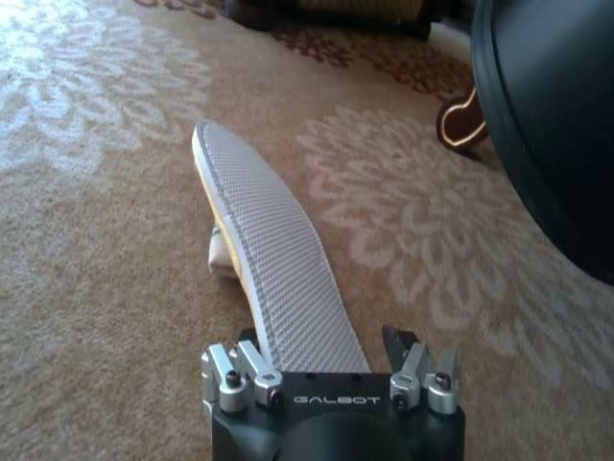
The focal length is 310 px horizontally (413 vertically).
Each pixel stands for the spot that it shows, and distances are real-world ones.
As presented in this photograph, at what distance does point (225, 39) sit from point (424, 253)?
0.504 metres

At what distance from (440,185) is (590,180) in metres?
0.249

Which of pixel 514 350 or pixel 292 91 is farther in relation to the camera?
pixel 292 91

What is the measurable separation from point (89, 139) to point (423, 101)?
24.68 inches

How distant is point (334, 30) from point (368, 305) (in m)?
0.811

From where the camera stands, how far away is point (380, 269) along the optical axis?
295 millimetres

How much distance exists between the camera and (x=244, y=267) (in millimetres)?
187

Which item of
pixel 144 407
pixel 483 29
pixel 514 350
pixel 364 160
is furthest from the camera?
pixel 364 160

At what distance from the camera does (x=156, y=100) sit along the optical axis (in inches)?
15.45

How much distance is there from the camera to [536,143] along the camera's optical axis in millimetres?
207

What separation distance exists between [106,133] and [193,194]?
4.58 inches

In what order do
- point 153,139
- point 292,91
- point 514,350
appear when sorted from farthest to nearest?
point 292,91 → point 153,139 → point 514,350

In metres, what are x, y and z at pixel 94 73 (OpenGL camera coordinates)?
(-0.277, 0.154, -0.394)

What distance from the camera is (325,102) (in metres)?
0.535

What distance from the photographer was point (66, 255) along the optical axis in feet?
0.720

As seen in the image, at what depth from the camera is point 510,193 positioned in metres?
0.483

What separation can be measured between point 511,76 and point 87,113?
0.402m

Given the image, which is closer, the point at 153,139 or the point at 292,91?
the point at 153,139

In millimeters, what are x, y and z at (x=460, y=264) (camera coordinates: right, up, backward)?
(159, -24, -331)

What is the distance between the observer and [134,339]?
0.194 meters

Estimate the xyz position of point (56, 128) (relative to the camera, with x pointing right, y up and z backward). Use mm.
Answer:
(-253, 79, -307)

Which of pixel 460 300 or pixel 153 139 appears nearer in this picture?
pixel 460 300

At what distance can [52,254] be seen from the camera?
0.217 m
